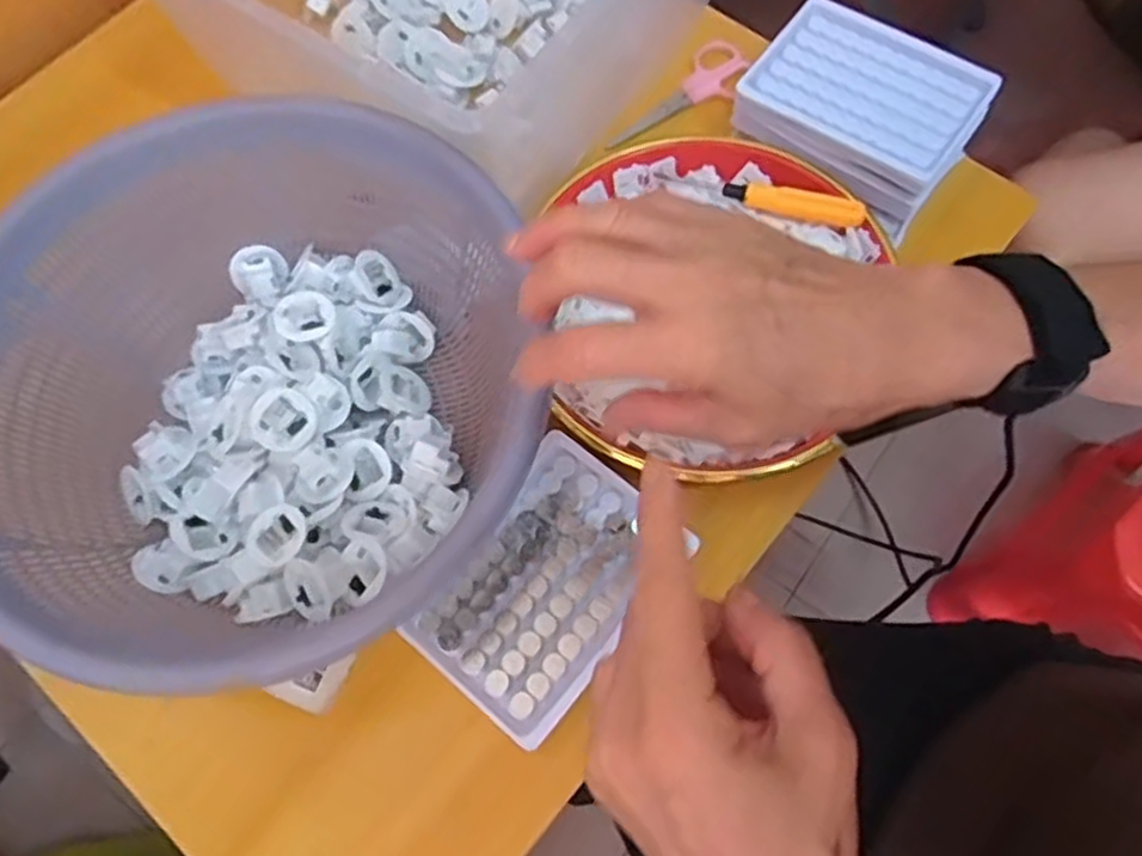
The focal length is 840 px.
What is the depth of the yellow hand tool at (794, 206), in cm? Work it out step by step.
Opposite edges: (721, 192), (867, 216)
Actual size across the line of sight ≈ 8.8 cm
Size in the image = √((867 - 721)² + (216 - 192)²) = 148 px
Distance from the camera = focal length · actual size / size in the image = 840 · 8.8 / 148 = 49.9 cm
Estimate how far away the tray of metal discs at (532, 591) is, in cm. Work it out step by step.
Opposite edges: (627, 481), (465, 696)
Actual size across the line of sight ≈ 13.3 cm
Size in the image = √((627 - 465)² + (696 - 481)²) = 269 px
Distance from the camera = focal length · actual size / size in the image = 840 · 13.3 / 269 = 41.5 cm
